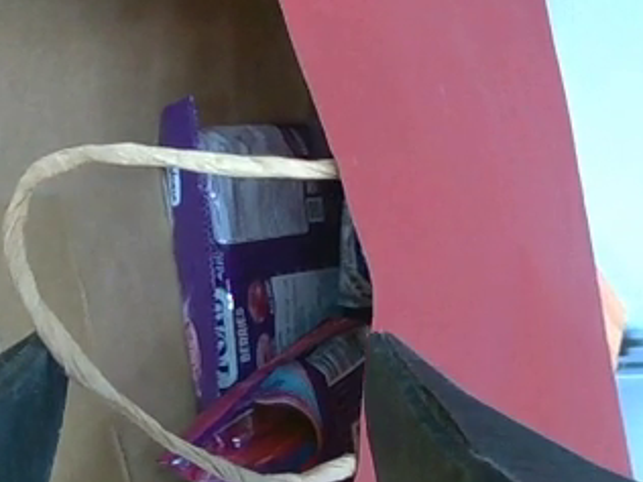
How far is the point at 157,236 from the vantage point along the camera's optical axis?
0.347m

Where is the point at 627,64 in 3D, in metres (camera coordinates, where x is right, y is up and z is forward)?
(0.203, 0.118, 0.548)

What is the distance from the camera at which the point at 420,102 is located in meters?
0.240

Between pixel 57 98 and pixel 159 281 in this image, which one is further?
pixel 159 281

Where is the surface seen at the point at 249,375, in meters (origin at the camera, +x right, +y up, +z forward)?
(-0.032, -0.059, 0.344)

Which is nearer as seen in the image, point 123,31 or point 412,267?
point 412,267

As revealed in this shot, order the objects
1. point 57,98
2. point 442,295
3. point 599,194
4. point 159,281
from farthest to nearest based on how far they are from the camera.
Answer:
point 599,194
point 159,281
point 57,98
point 442,295

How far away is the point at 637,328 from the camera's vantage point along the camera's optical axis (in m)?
0.745

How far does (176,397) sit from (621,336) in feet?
1.715

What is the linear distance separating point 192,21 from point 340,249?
0.431ft

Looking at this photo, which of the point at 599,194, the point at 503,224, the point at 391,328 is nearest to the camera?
the point at 391,328

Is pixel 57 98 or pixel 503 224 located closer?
pixel 503 224

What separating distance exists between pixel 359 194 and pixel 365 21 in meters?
0.056

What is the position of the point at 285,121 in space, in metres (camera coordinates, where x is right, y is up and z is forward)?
(-0.019, 0.060, 0.397)

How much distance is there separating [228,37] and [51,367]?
0.277 metres

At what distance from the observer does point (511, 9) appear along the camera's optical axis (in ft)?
1.156

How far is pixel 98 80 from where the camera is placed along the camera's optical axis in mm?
328

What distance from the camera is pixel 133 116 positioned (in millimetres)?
343

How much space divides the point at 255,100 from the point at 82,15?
0.342 ft

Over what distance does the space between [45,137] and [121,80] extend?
0.048 meters

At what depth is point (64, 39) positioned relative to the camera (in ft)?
1.022

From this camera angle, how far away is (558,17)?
0.538 metres

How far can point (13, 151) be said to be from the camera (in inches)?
11.66
